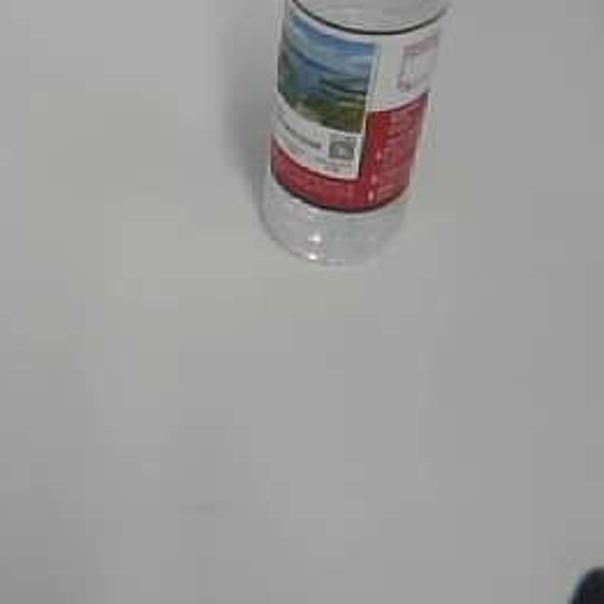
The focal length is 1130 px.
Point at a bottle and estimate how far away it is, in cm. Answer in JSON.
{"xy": [364, 100], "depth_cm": 42.7}
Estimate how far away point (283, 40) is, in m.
0.44
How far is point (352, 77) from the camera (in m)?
0.42
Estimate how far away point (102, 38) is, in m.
0.62
